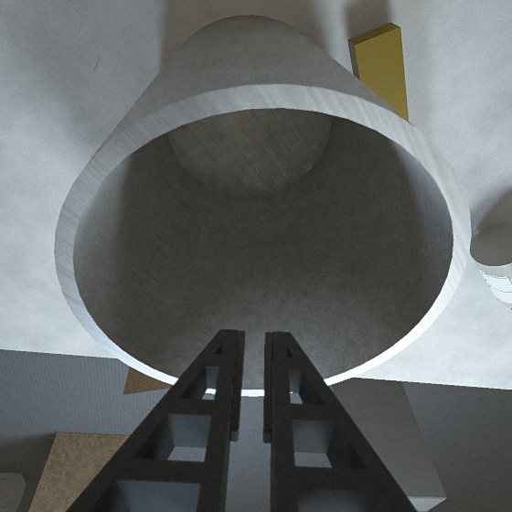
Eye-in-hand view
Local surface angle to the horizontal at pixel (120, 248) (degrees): 88
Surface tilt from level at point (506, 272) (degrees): 23
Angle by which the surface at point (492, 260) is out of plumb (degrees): 0
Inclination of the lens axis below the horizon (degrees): 50
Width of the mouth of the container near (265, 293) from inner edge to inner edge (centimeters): 11.8
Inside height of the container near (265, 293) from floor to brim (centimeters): 15.0
